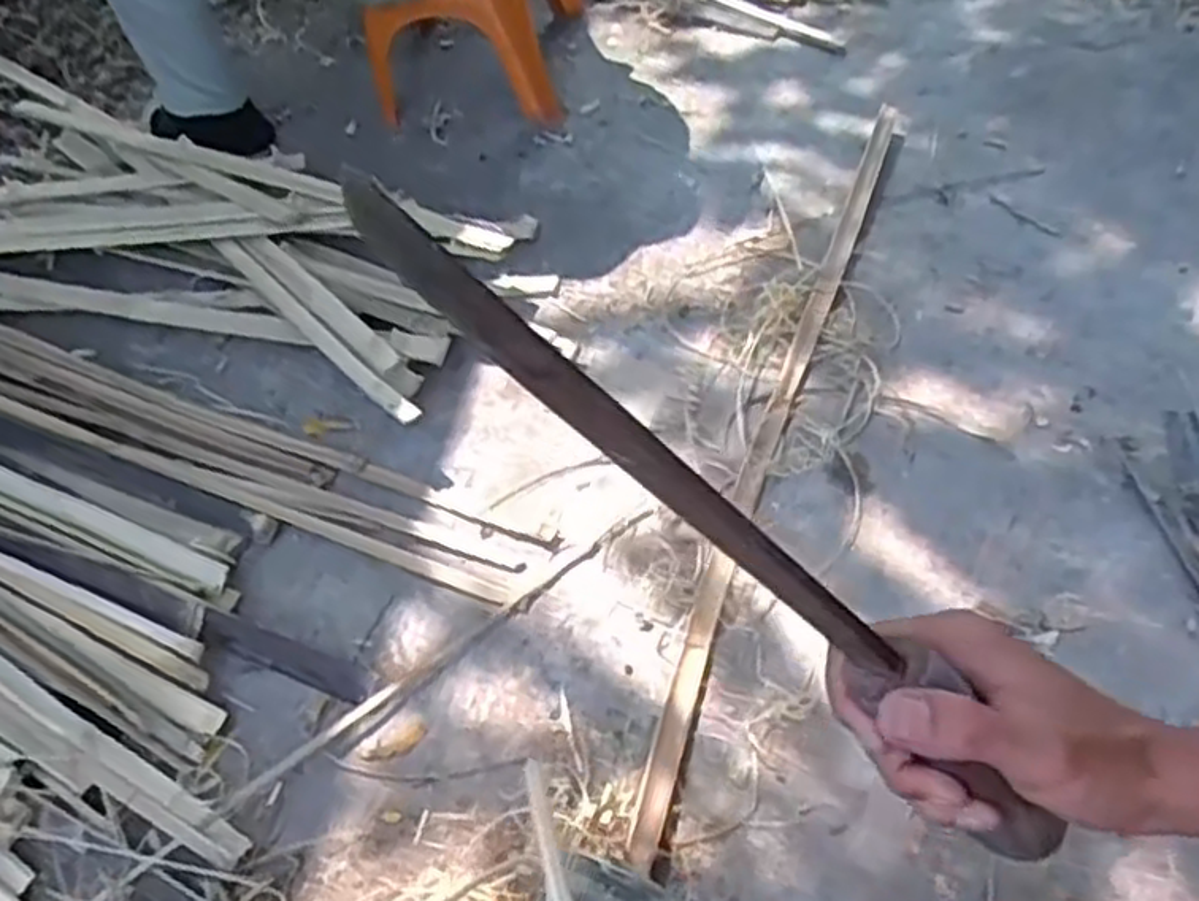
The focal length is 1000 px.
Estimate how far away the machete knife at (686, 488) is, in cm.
35.6
